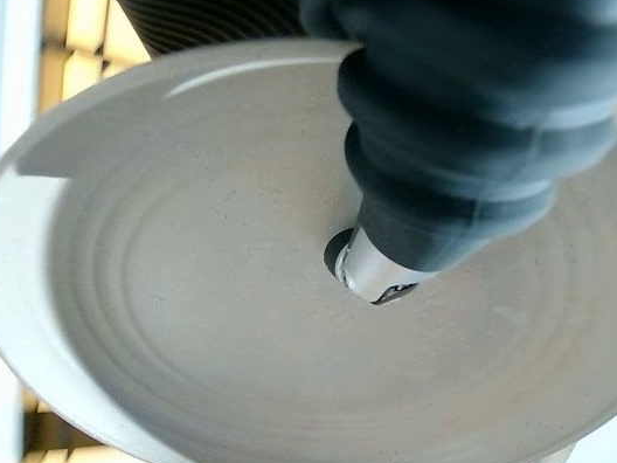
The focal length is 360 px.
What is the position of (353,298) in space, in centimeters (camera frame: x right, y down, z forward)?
(1.8, 2.7, 14.6)

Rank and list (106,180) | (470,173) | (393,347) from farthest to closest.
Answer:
(393,347)
(106,180)
(470,173)

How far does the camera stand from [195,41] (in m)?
0.097

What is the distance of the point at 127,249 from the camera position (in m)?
0.109

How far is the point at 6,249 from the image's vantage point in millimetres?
84

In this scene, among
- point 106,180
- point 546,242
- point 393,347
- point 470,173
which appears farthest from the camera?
point 393,347

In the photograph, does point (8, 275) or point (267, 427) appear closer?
point (8, 275)

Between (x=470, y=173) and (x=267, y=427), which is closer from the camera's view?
(x=470, y=173)

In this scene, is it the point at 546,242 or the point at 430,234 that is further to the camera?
the point at 546,242

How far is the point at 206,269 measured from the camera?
5.12 inches

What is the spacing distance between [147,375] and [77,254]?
7.2 cm

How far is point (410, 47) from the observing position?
0.052 metres

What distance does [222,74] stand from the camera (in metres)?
0.067

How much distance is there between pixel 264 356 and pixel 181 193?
0.298ft

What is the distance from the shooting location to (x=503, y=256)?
0.128 meters

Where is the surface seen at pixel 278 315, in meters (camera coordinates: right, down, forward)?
(-0.012, 0.035, 0.150)

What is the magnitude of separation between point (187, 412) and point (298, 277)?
0.086 m

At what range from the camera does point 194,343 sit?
0.150m

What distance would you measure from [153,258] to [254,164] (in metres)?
0.049

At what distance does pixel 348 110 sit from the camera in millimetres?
65

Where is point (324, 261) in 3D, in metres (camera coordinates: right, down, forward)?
(0.006, 0.011, 0.131)

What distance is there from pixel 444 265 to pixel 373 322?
0.082m

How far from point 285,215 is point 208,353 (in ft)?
0.254
